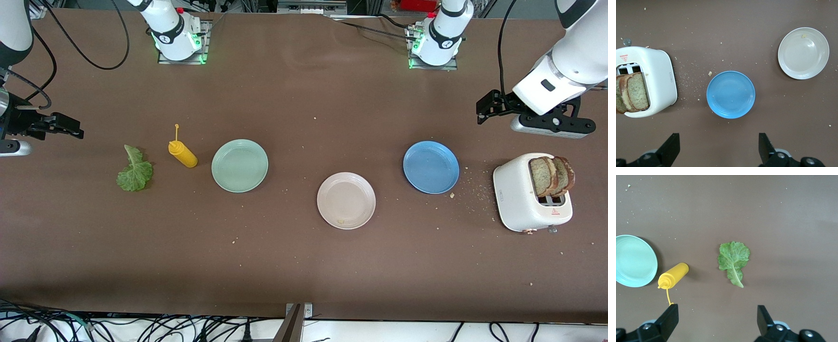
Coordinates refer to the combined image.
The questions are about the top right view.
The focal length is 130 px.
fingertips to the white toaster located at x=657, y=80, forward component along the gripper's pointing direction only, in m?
~0.271 m
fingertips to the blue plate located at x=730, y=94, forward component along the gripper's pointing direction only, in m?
~0.403 m
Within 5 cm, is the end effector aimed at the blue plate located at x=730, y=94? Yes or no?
yes
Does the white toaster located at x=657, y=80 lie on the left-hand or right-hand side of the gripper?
left
